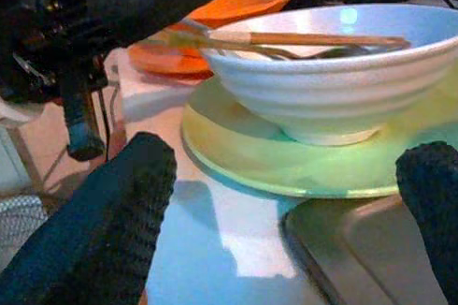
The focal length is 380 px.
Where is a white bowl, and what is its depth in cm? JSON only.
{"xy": [326, 102], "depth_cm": 17.5}
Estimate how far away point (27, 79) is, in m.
0.17
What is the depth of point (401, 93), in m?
0.17
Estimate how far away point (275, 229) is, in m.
0.18
